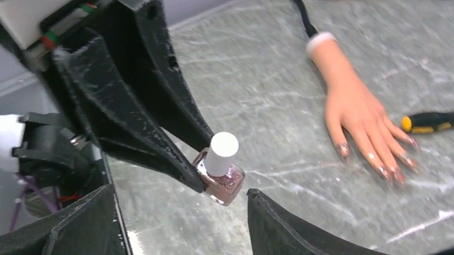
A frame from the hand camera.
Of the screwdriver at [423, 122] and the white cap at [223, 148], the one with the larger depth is the screwdriver.
